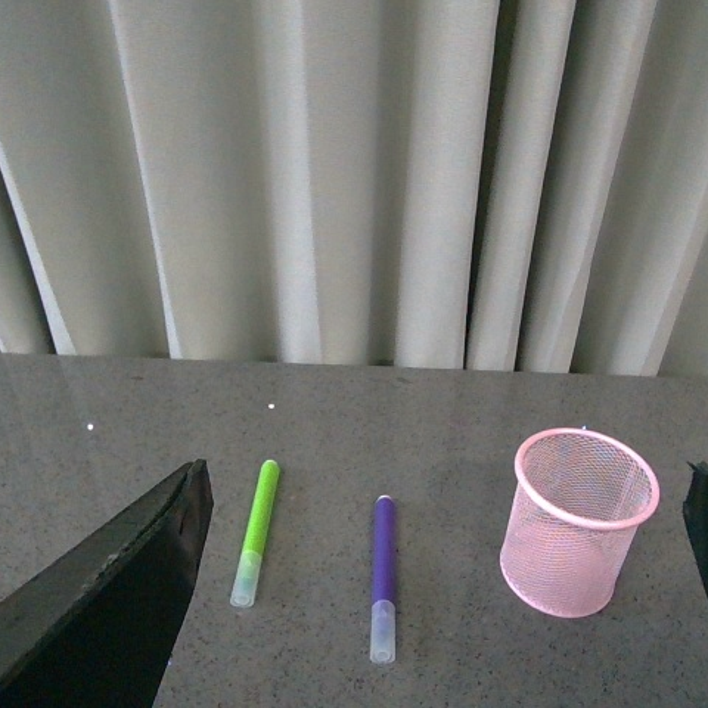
> tool tip to the purple pen seen at (384, 512), in tool frame
I need it in mm. Leave out the unit. Use signs: + is left and up and forward.
+12, -263, +264
